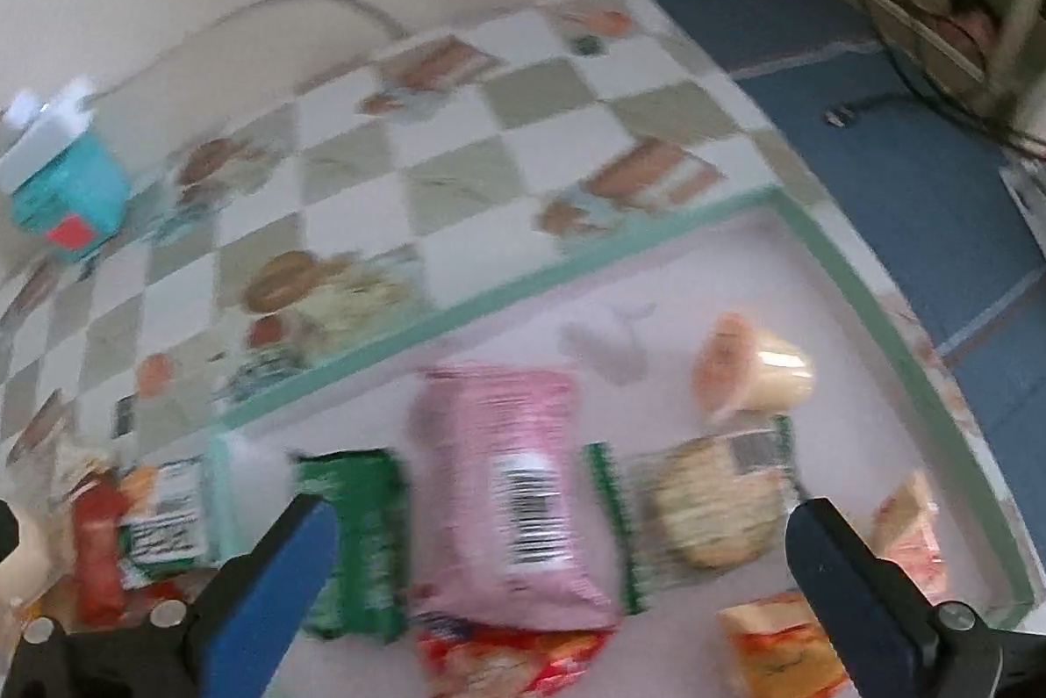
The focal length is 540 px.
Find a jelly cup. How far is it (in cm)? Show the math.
Location: (758, 381)
Endpoints: (728, 418), (775, 334)
Size in the image = √((775 - 728)² + (418 - 334)²) = 96 px
Actual size ≈ 3.5 cm
Depth = focal length · actual size / size in the image = 540 · 3.5 / 96 = 19.7 cm
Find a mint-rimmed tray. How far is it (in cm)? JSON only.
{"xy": [635, 241], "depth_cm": 22.9}
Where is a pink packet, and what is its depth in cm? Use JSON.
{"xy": [505, 485], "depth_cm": 17.0}
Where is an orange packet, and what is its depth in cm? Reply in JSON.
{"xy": [784, 669], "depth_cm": 13.9}
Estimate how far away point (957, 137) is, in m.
0.282
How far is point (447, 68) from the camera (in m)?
0.340
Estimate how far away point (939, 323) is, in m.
0.223
